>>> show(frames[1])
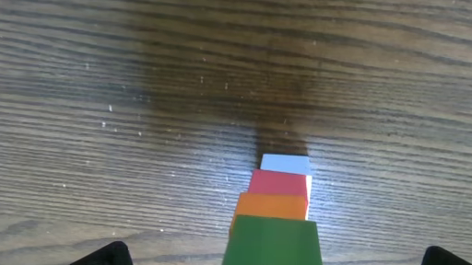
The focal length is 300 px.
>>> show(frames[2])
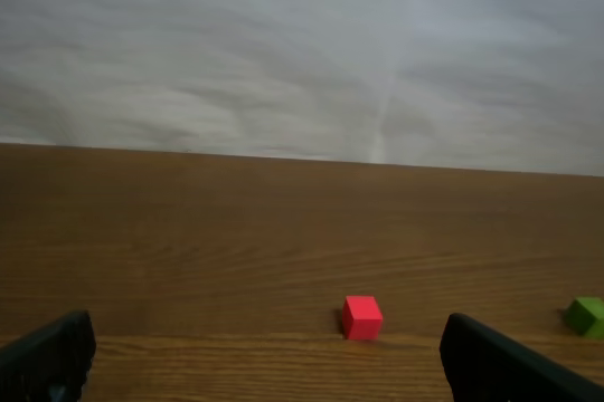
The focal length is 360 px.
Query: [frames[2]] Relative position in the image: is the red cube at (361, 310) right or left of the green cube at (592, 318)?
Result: left
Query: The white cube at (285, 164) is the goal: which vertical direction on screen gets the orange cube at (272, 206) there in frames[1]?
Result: up
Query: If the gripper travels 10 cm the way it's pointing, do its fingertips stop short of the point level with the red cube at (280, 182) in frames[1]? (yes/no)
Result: no
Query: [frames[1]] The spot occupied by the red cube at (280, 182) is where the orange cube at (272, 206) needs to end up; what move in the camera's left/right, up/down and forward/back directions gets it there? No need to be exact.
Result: right 0 cm; up 1 cm; forward 2 cm
